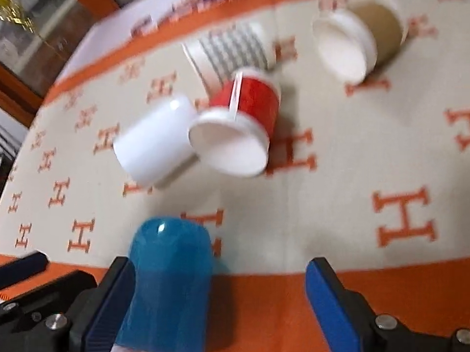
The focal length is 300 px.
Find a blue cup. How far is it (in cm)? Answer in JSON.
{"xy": [171, 255], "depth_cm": 19.7}
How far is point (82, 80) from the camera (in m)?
0.587
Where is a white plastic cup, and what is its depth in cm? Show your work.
Pixel: (155, 147)
Endpoints: (125, 170), (197, 113)
Apparent size = √((197 - 125)² + (170 - 113)²) = 92 px
Real size ≈ 8.8 cm
Depth = focal length × real size / apparent size = 300 × 8.8 / 92 = 28.7 cm
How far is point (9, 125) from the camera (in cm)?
125.9
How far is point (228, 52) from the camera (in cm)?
28.2
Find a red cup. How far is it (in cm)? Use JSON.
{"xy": [250, 113], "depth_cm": 22.6}
